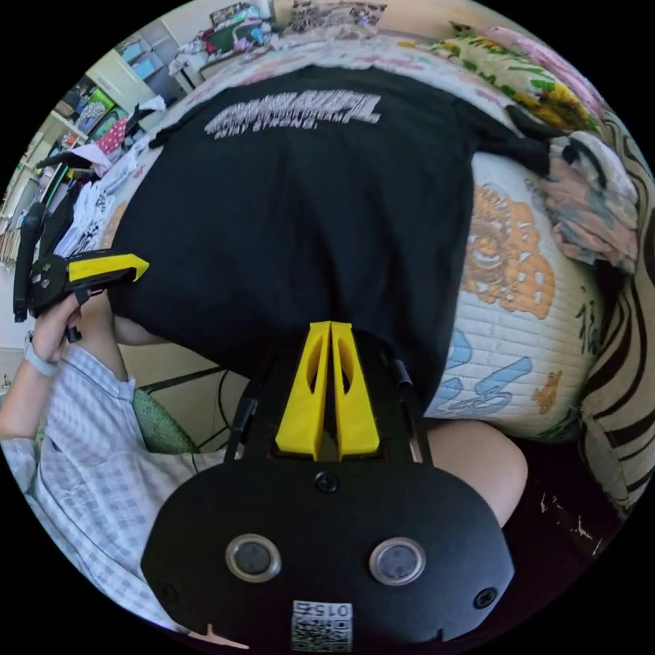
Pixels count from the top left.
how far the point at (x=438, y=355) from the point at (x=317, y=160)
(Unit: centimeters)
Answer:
Around 22.4 cm
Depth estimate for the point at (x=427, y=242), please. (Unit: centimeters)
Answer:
Around 14.7 cm
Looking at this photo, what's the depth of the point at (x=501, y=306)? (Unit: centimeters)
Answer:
Around 13.9 cm
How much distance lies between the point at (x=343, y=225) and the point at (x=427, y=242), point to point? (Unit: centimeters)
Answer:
Around 7.4 cm
